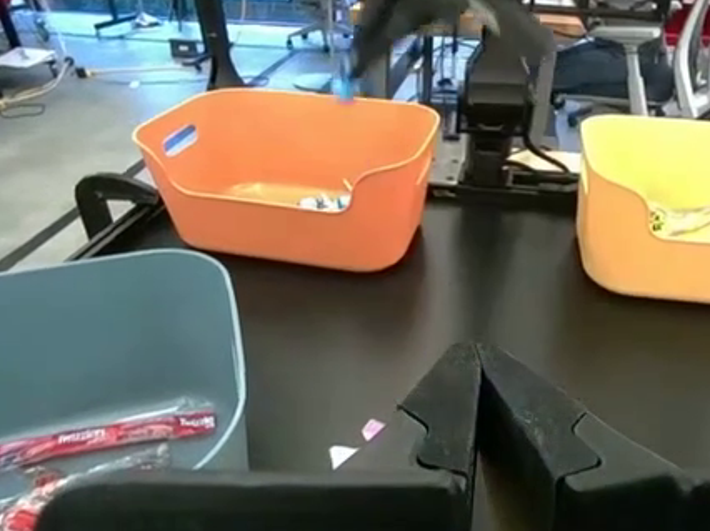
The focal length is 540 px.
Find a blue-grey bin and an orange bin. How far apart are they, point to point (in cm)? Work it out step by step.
Blue-grey bin: pixel (32, 353), depth: about 34.1 cm
Orange bin: pixel (250, 152), depth: about 64.8 cm
Gap across the image: about 20.4 cm
Depth gap = 64.8 - 34.1 = 30.7 cm
Distance = sqrt(gap across the image^2 + depth gap^2) = sqrt(20.4^2 + 30.7^2) = 36.9 cm
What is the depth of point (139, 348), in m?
0.365
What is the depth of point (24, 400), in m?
0.353
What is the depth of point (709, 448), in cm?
37.0
